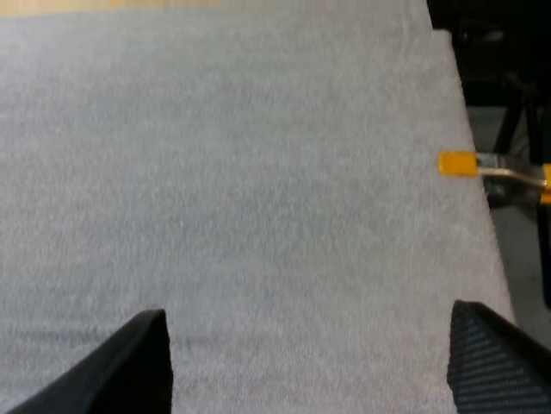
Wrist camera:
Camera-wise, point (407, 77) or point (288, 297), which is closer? Point (288, 297) is nearer the lens.
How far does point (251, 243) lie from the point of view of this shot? Around 47.7 cm.
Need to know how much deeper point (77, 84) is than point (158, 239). Around 13.7 cm deeper.
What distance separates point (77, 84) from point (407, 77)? The distance is about 38.3 cm.
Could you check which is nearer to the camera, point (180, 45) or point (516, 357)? Looks like point (516, 357).
